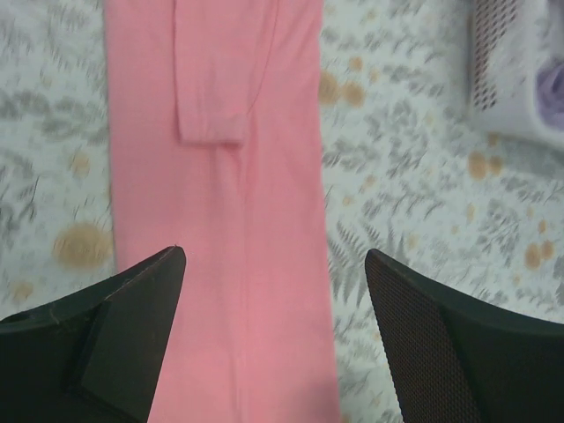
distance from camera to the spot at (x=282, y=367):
350 millimetres
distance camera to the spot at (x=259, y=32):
347 millimetres
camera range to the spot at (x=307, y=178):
366 millimetres
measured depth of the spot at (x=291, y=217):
358 millimetres
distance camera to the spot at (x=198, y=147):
322 millimetres
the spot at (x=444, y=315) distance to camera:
79 millimetres
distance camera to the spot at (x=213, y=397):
318 millimetres
